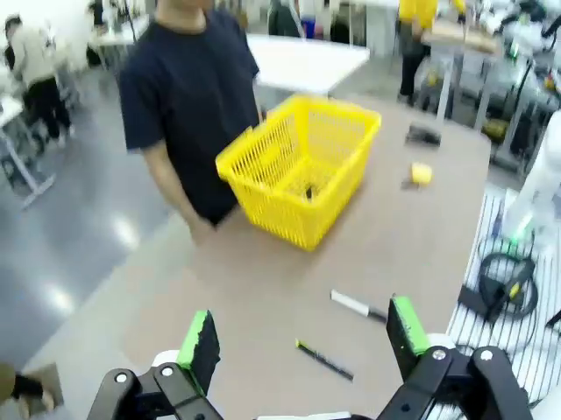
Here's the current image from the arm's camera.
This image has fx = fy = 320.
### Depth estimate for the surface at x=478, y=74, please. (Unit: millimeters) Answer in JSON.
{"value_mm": 3111}

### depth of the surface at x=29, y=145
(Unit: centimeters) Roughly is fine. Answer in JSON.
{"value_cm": 336}

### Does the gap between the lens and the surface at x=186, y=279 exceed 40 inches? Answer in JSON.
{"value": false}

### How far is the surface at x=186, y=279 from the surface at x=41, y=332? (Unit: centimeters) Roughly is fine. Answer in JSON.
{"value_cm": 170}

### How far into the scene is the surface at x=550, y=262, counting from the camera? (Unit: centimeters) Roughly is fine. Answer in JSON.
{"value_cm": 75}

